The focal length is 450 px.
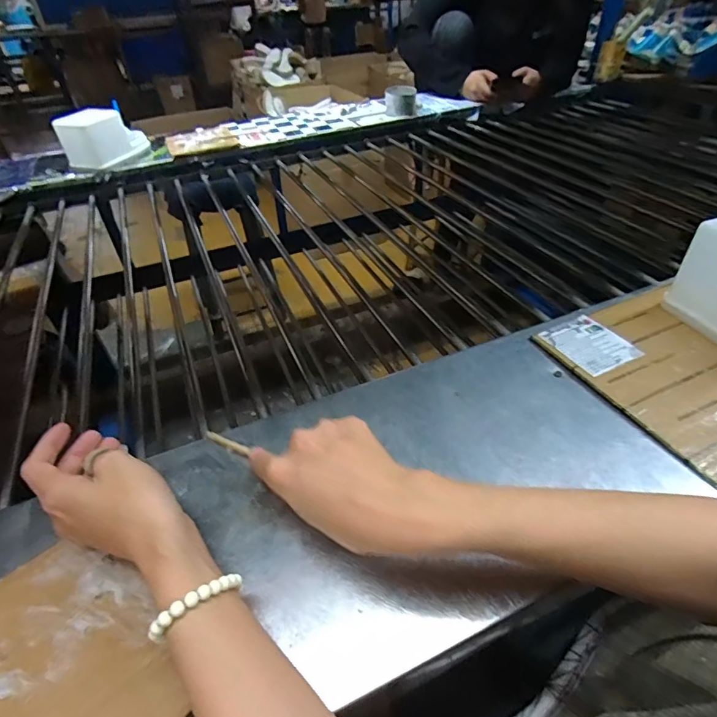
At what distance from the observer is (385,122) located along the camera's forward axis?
125.0 centimetres

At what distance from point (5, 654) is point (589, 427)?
0.458m

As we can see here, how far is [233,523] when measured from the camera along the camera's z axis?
1.133 ft

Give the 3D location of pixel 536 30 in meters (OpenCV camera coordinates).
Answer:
(0.565, -1.039, 1.415)

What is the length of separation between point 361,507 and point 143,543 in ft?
0.431

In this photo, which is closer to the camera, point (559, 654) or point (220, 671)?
point (220, 671)

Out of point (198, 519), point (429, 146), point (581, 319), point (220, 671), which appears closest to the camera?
point (220, 671)

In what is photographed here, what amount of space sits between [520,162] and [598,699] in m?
1.072

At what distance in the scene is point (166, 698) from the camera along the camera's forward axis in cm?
25.7

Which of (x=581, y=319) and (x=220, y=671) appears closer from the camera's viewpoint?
(x=220, y=671)

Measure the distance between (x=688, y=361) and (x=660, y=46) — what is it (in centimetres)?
162.5

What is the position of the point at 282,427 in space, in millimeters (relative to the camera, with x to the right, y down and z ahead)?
(-70, 64, 415)

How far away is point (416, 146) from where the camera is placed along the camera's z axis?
1.252 metres

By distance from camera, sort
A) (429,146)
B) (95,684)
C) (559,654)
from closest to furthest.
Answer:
(95,684) < (559,654) < (429,146)

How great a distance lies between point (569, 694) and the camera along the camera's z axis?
404 millimetres

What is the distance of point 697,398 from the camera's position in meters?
0.408

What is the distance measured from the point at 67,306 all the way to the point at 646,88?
1.863m

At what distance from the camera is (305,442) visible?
30.0 centimetres

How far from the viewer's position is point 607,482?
1.175 feet

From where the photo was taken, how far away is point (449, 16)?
1.368 meters

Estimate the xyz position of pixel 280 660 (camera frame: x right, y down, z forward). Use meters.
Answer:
(-0.043, 0.167, 0.246)

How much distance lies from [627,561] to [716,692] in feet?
0.780
